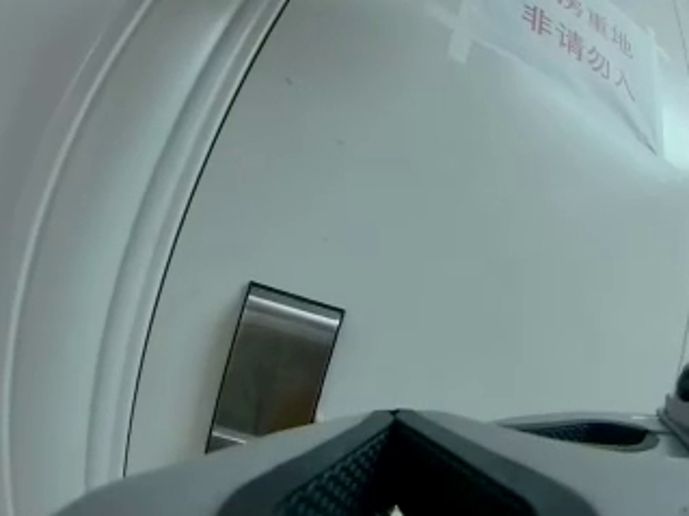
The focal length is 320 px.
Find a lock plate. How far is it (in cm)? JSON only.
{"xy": [273, 368], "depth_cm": 20.8}
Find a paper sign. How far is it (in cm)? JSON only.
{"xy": [571, 33], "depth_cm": 30.9}
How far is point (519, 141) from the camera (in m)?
0.275
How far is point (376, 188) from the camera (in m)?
0.239
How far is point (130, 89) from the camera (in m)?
0.178
